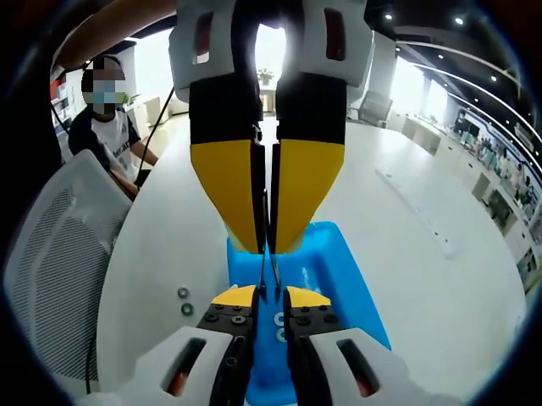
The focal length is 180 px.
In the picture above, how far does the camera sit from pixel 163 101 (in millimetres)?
2917

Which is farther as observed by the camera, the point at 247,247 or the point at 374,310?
the point at 374,310

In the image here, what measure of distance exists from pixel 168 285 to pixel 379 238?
0.31 metres

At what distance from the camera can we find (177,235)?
0.23 meters

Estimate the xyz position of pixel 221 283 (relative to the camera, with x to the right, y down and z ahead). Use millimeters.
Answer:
(-60, 89, 188)

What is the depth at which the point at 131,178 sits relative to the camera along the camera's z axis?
0.67 meters

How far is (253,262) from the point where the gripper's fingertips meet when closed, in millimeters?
81

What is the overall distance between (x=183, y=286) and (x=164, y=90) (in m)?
4.50

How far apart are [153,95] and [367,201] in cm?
451.5

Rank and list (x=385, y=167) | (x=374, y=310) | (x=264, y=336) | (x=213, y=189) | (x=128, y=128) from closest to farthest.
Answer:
(x=213, y=189) < (x=374, y=310) < (x=264, y=336) < (x=385, y=167) < (x=128, y=128)

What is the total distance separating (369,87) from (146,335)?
4254 millimetres

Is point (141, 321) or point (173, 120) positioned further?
point (173, 120)

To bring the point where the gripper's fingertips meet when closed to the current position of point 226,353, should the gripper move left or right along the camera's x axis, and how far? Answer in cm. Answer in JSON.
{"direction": "left", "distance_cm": 2.0}

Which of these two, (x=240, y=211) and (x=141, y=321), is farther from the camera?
(x=141, y=321)

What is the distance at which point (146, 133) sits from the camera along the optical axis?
2620mm

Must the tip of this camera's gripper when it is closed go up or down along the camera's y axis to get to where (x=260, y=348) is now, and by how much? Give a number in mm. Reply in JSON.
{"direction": "down", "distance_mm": 76}

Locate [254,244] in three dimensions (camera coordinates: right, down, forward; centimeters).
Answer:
(-0.7, 1.5, 7.0)

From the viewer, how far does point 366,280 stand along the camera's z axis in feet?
0.64

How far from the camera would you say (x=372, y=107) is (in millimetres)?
1910

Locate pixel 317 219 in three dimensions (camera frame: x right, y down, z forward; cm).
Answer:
(6.8, 2.0, 27.2)

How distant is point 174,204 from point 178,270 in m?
0.13

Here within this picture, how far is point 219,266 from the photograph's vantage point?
20.5 centimetres

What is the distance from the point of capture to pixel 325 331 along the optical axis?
59 mm

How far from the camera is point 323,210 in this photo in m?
0.29

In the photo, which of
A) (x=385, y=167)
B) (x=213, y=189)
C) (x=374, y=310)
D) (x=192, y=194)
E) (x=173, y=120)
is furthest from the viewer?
(x=173, y=120)

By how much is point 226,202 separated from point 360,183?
361 millimetres

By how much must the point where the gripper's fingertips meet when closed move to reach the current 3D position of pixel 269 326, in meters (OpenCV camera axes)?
(-0.007, 0.060, 0.026)
